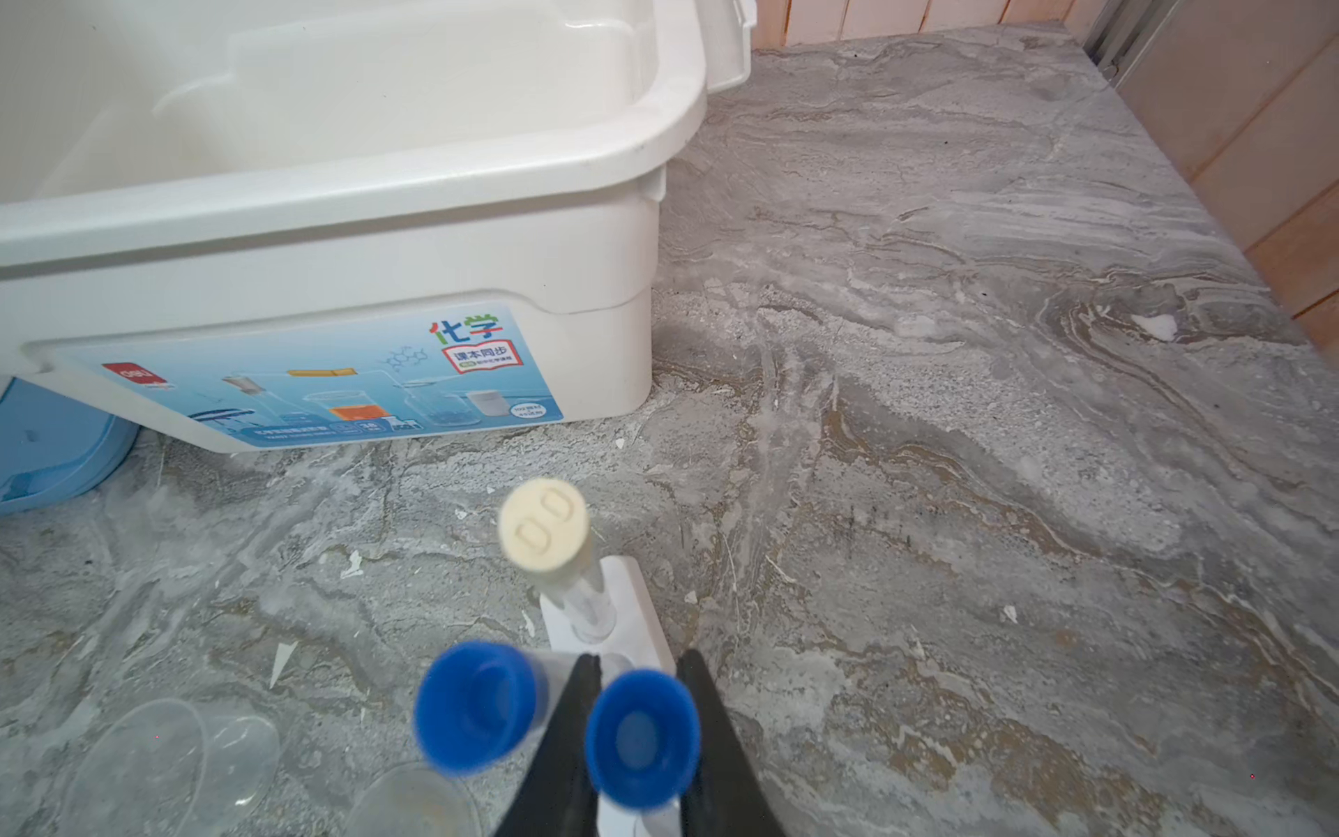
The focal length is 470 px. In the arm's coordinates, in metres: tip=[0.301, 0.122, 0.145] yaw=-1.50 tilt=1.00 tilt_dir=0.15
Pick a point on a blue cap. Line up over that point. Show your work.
Blue cap: pixel (644, 734)
Spot straight below the gripper: (670, 691)
Offset right in the picture ≈ 0.005 m (measured in the arm's xy plane; from this camera angle, the point appears left of the landing spot)
Offset up in the picture ≈ -0.008 m
Picture right, in the arm's axes = (cos(yaw), sin(yaw)) = (cos(-1.50), sin(-1.50)) = (0.071, -0.997)
Picture up, in the arm's axes = (-sin(yaw), cos(yaw)) = (0.997, 0.071)
Move = offset right * picture right + offset up * picture up = 0.005 * (0.071, -0.997) + (-0.008) * (0.997, 0.071) = (-0.008, -0.006) m
New position = tip + move = (0.301, 0.122) + (-0.008, -0.006) = (0.293, 0.116) m
Distance to move = sqrt((-0.008)^2 + (-0.006)^2) = 0.010 m
Already lined up (within 0.02 m)? 0.010 < 0.02, so yes
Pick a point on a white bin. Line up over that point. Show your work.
White bin: pixel (332, 204)
Spot straight below the gripper: (670, 691)
Offset right in the picture ≈ -0.069 m
Offset up in the picture ≈ 0.096 m
Picture right, in the arm's axes = (cos(yaw), sin(yaw)) = (cos(-1.50), sin(-1.50)) = (0.071, -0.997)
Picture up, in the arm's axes = (-sin(yaw), cos(yaw)) = (0.997, 0.071)
Move = offset right * picture right + offset up * picture up = -0.069 * (0.071, -0.997) + 0.096 * (0.997, 0.071) = (0.091, 0.076) m
New position = tip + move = (0.301, 0.122) + (0.091, 0.076) = (0.392, 0.198) m
Distance to move = sqrt(0.091^2 + 0.076^2) = 0.119 m
Already lined up (within 0.02 m)? 0.119 >= 0.02, so no
